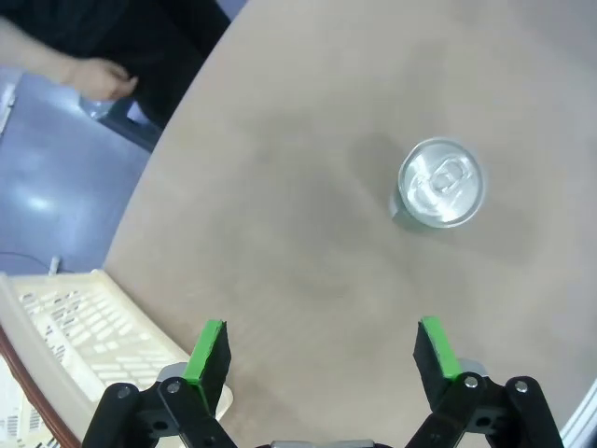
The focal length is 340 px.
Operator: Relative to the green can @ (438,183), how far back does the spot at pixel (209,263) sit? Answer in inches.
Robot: around 7.1 in
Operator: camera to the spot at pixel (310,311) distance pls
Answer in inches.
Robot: around 13.1 in
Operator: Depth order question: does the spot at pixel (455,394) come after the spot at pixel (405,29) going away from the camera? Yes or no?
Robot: no
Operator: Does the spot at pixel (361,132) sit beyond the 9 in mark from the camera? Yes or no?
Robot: yes
